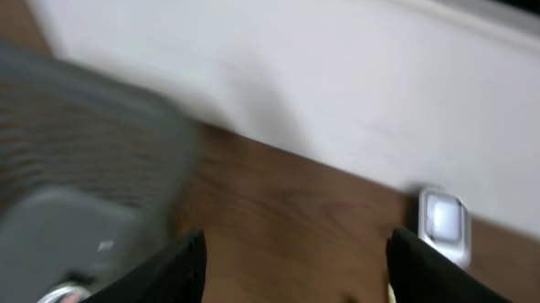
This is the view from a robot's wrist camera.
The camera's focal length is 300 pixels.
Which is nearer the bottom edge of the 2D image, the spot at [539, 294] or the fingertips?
the spot at [539, 294]

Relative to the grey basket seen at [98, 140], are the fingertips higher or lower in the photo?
lower

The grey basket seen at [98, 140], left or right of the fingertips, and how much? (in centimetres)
22.3 left

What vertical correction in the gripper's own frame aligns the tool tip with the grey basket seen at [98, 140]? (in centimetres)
7.6 down

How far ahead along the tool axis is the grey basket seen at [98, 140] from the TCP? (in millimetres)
228

